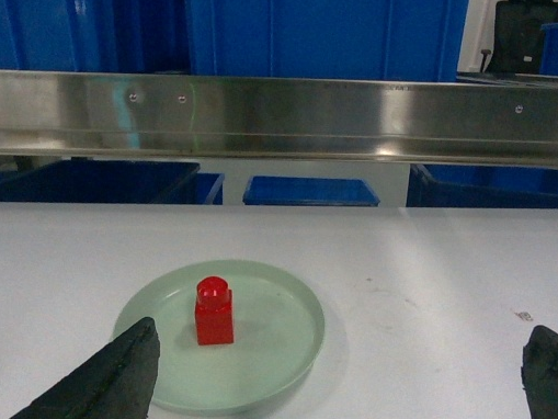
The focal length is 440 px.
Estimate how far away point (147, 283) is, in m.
0.454
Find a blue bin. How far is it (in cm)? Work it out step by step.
Pixel: (292, 20)
Opposite edges: (188, 21), (464, 21)
Span in the image = 464 - 188 = 276 px
Real span ≈ 31.8 cm
Depth = focal length × real span / span in the image = 440 × 31.8 / 276 = 50.7 cm
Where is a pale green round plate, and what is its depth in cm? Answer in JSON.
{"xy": [277, 313], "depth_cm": 41.7}
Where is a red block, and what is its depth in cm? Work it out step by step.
Pixel: (214, 296)
Opposite edges: (212, 276), (215, 343)
Span in the image = √((215 - 212)² + (343 - 276)²) = 67 px
Real span ≈ 5.9 cm
Depth = focal length × real span / span in the image = 440 × 5.9 / 67 = 38.7 cm
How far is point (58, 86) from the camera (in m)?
0.494
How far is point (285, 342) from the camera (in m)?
0.384
